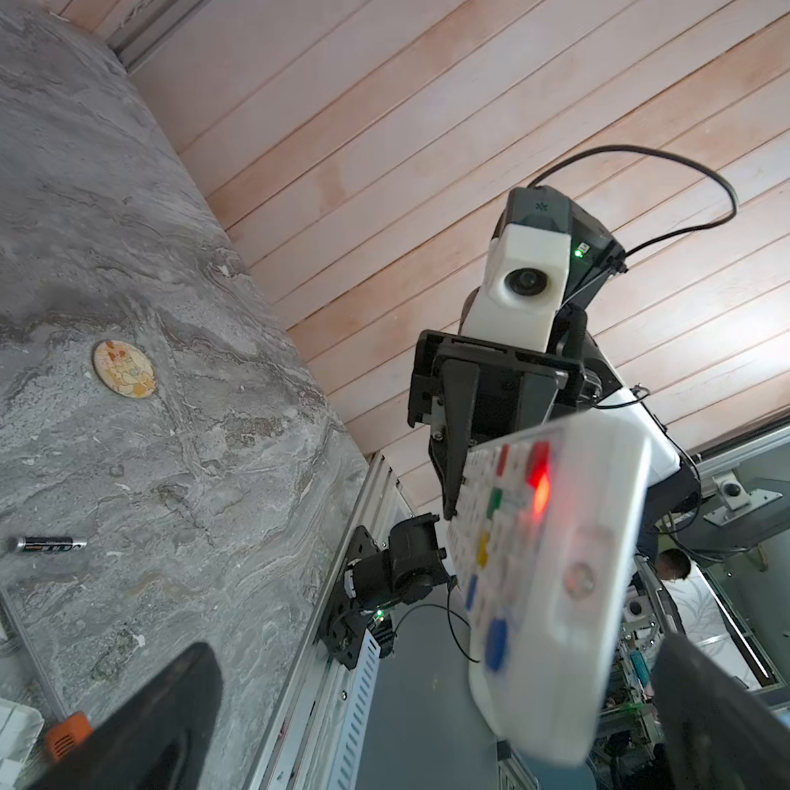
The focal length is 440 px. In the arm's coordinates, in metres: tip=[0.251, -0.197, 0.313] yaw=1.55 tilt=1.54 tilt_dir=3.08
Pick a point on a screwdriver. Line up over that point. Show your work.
Screwdriver: at (60, 736)
Where the gripper would land: (430, 664)
Gap right in the picture ≈ 0.049 m, after correcting for the viewing angle (in raw pixels, the point is left of the landing spot)
Gap up in the picture ≈ 0.084 m, after correcting for the viewing angle (in raw pixels, the point is below the landing spot)
Picture right, in the arm's axes = (cos(yaw), sin(yaw)) = (cos(1.55), sin(1.55)) = (0.021, 1.000)
Picture up, in the arm's axes = (-sin(yaw), cos(yaw)) = (-1.000, 0.021)
Move = gap right · picture right + gap up · picture up = 0.049 · (0.021, 1.000) + 0.084 · (-1.000, 0.021) = (-0.083, 0.051) m
Target = tip + move = (0.251, -0.197) + (-0.083, 0.051) = (0.168, -0.146) m
Distance to move = √((-0.083)² + 0.051²) = 0.097 m
Lined up before moving (within 0.02 m)? 0.097 ≥ 0.02, so no
